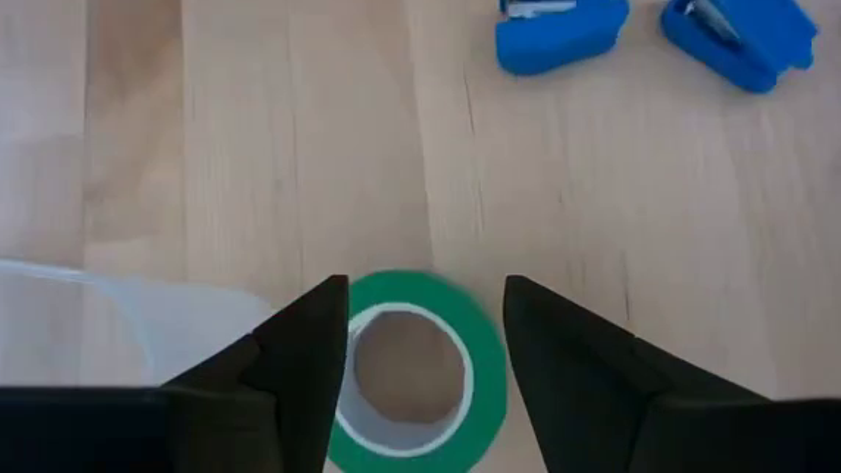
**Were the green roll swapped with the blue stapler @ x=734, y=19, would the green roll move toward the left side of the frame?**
no

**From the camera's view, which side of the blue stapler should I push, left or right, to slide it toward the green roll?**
right

